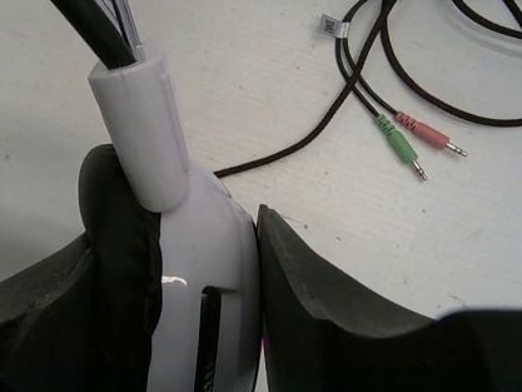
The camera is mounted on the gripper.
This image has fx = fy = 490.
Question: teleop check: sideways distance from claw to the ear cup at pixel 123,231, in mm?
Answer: 14 mm left

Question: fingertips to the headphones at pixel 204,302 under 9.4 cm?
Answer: Yes

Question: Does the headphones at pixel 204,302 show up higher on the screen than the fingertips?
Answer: No

